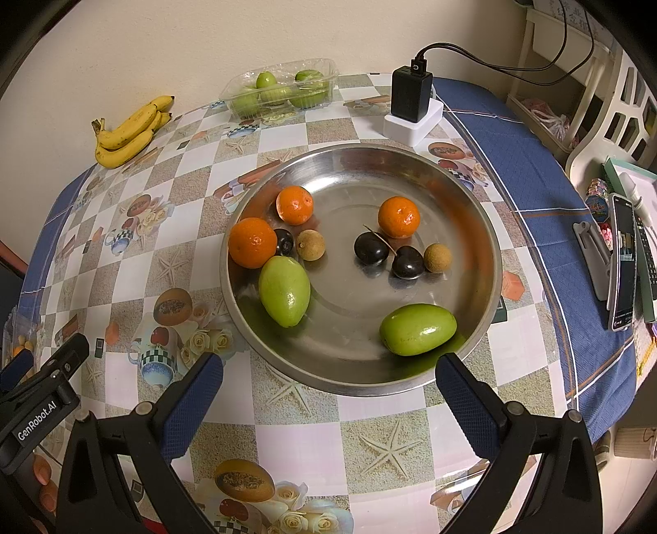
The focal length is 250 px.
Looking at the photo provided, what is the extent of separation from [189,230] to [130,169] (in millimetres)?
288

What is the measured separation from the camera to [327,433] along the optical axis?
0.163 meters

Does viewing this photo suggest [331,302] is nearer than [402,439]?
No

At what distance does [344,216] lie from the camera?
0.237 metres

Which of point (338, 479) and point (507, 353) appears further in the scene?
point (507, 353)

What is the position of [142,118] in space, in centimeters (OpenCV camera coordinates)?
(-37.1, -32.9, 32.0)

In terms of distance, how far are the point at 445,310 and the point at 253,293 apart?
5.87 inches

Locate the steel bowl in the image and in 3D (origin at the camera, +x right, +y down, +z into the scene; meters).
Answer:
(490, 251), at (0.136, -0.026, 0.177)

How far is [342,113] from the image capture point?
31.5 centimetres

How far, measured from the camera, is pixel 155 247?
9.91 inches

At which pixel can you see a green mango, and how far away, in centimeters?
(416,328), 15.7 centimeters

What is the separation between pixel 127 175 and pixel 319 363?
0.478 m

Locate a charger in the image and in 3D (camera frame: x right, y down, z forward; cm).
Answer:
(411,96), at (9.6, -21.5, 22.0)

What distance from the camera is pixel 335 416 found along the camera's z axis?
0.168 metres

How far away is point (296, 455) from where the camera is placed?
157 millimetres

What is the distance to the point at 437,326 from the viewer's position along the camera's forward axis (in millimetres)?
158

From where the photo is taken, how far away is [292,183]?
24.0 centimetres

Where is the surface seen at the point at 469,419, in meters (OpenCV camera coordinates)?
(0.051, 0.049, 0.071)

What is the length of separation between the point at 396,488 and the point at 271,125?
0.450 metres
